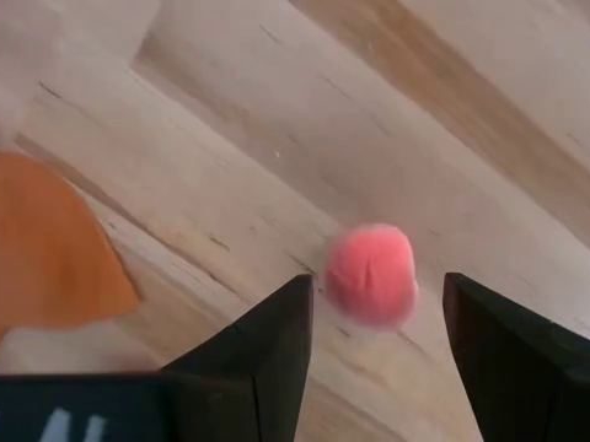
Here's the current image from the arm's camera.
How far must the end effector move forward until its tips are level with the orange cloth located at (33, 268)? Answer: 20 mm.
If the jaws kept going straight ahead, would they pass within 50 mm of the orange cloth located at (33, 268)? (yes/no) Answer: No.
